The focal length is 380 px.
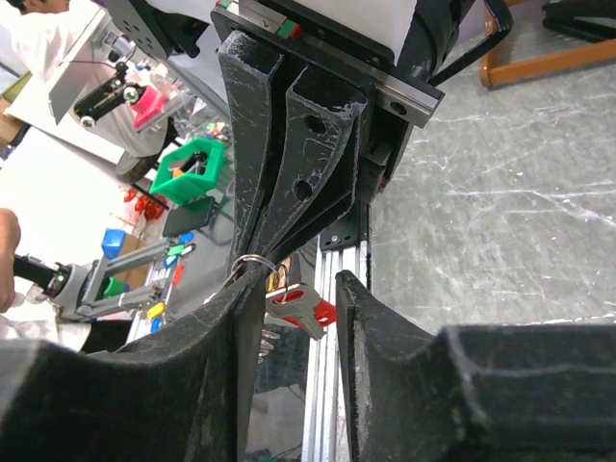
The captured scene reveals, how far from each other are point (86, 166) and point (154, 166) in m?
1.204

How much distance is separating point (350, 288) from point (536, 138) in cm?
48.0

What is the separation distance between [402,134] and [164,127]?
1.539 m

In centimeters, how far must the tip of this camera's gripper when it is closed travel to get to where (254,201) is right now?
3.6

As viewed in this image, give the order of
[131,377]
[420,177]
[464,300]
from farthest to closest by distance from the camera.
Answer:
[420,177] → [464,300] → [131,377]

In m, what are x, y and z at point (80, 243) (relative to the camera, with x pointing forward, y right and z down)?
(2.414, -1.511, 0.101)

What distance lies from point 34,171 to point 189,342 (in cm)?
287.5

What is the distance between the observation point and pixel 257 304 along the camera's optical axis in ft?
0.398

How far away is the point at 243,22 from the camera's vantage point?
116 mm

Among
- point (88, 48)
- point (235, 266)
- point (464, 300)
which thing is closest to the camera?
point (235, 266)

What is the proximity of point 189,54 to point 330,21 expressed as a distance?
12.01 inches

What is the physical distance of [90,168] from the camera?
2.647m

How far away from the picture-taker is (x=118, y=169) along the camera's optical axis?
181.7 centimetres

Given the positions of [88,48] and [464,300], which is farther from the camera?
[88,48]

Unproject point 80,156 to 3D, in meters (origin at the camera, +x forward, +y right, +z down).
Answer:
(2.603, -1.631, -0.500)

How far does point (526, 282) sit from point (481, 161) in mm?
184

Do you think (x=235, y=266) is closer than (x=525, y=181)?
Yes

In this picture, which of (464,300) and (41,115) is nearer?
(464,300)

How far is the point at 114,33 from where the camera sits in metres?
0.881

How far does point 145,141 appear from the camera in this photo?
1526 millimetres

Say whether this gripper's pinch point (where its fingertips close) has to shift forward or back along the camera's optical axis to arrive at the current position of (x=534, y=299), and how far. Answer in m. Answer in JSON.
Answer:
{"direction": "forward", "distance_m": 0.247}

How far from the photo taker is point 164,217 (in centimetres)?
289.1

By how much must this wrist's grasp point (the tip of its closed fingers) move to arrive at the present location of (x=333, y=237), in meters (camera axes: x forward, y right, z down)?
(0.438, 0.031, -0.003)

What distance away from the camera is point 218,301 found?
0.352 feet

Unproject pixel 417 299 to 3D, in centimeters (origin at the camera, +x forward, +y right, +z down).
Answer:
(47.4, 12.8, 8.9)

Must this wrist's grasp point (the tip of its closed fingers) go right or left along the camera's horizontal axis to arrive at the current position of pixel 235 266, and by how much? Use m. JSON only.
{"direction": "left", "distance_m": 0.033}

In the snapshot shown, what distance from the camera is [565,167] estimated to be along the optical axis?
1.458 feet
